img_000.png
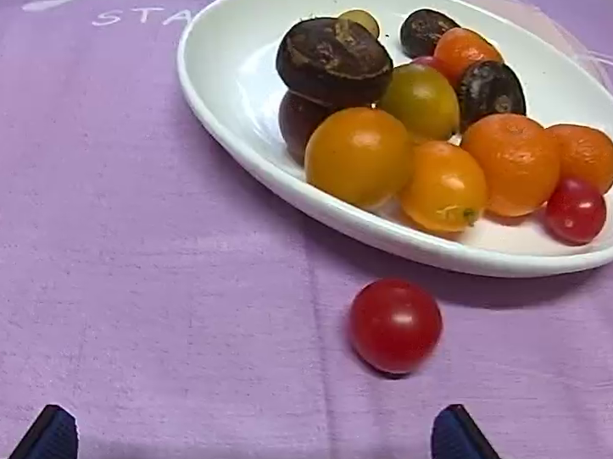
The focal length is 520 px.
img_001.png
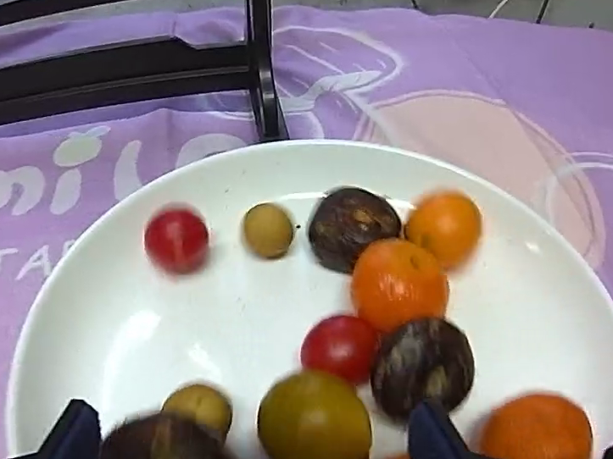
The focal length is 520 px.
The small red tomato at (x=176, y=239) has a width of three centimetres.
